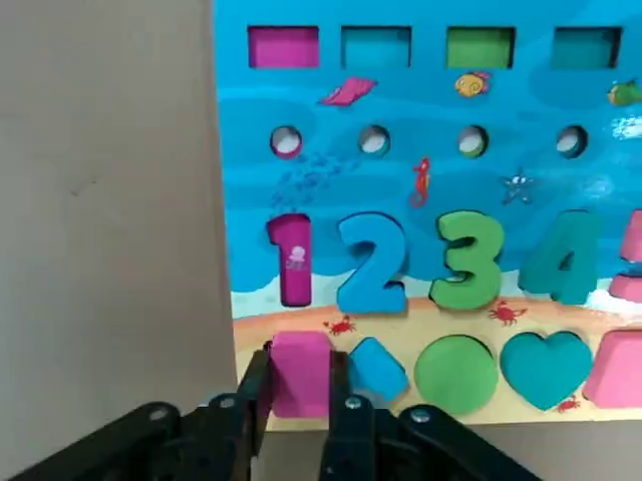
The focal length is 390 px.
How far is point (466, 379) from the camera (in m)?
0.167
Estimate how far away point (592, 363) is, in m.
0.167
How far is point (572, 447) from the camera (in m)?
0.188
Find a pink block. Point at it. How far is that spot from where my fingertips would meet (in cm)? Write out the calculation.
Where the fingertips would meet: pixel (302, 372), depth ≈ 15.6 cm
Pink block: pixel (299, 355), depth ≈ 14.9 cm
Ahead = object depth - fingertip depth = 14.9 - 15.6 = -0.7 cm
Right of the fingertips ≈ -0.1 cm
Down from the fingertips ≈ -0.9 cm
Straight-line distance = sqrt(ahead^2 + right^2 + down^2) = sqrt((-0.7)^2 + (-0.1)^2 + (-0.9)^2) = 1.1 cm
